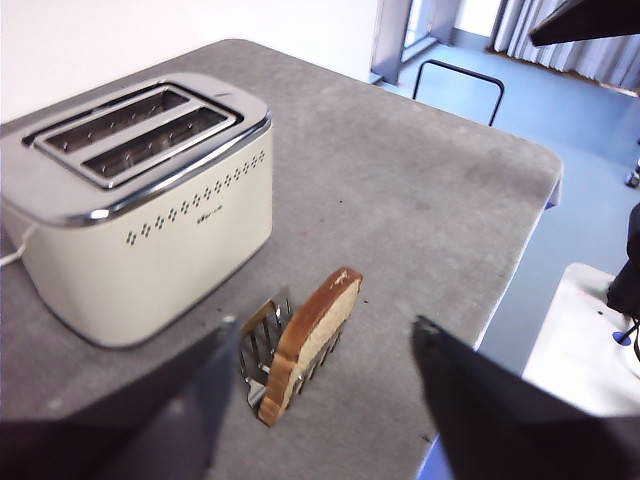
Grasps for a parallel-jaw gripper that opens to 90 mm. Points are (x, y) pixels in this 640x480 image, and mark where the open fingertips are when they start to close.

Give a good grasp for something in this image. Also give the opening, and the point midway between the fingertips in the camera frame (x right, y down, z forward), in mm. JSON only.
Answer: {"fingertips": [[289, 297], [348, 352]], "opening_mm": 69, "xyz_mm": [-8, 67, 362]}

